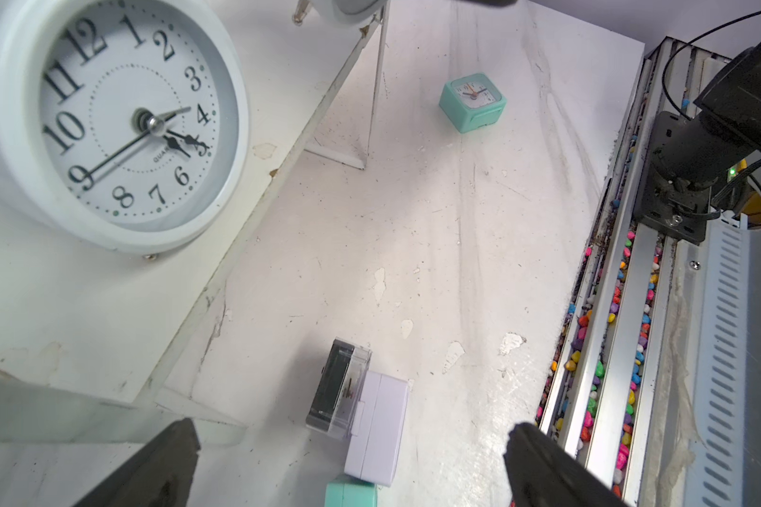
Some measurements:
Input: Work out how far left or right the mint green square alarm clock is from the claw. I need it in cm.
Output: right by 14.7 cm
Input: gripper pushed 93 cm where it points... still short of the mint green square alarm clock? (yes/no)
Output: no
